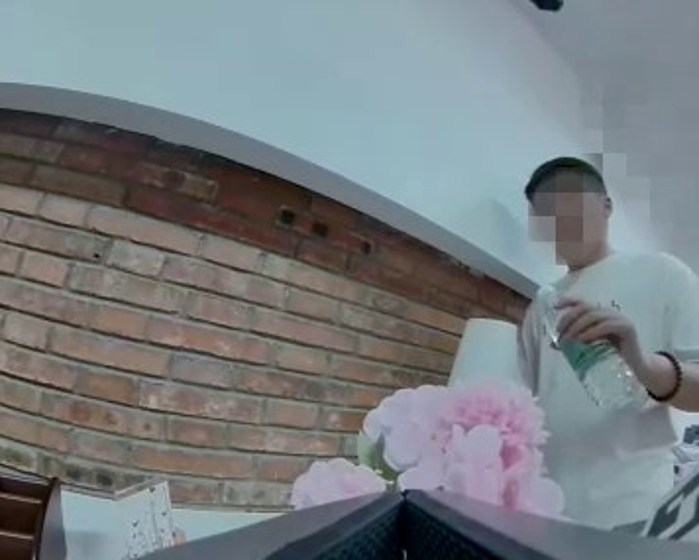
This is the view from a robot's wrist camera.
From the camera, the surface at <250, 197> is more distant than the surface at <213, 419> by 13 cm.
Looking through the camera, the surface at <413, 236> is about 72 cm away.
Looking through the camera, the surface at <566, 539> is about 4 cm away.
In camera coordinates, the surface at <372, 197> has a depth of 61 cm.
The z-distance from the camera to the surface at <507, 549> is 5 cm.
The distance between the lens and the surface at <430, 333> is 74 cm.
